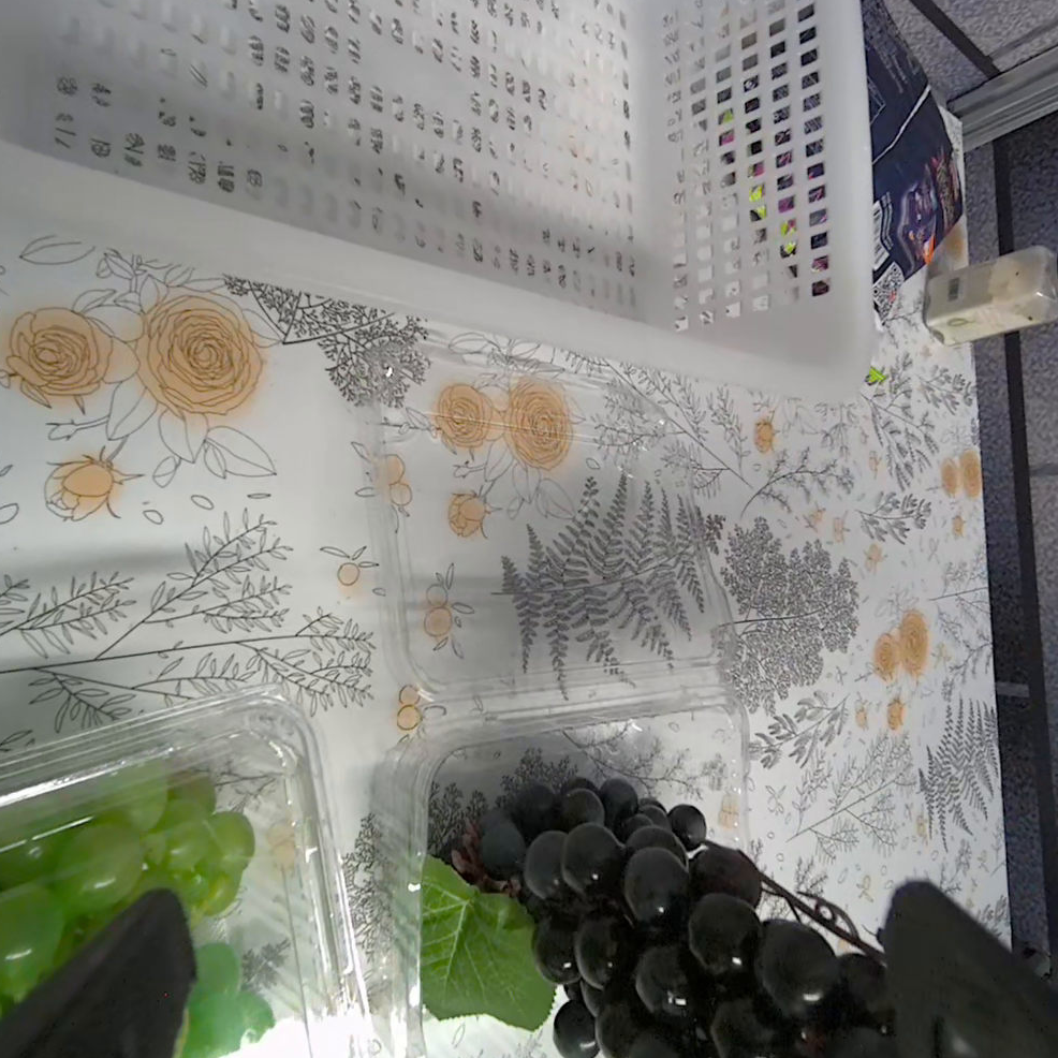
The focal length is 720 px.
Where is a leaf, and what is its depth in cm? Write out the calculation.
Location: (485, 978)
Edge pixels: (422, 943), (530, 946)
Size in pixels = √((530 − 422)² + (946 − 943)²) = 108 px
Actual size ≈ 3.9 cm
Depth = focal length × actual size / size in pixels = 720 × 3.9 / 108 = 26.0 cm
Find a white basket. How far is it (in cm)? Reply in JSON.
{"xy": [491, 97], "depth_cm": 30.8}
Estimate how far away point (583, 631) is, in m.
0.33
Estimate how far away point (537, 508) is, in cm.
30.9
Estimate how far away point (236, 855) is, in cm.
22.2
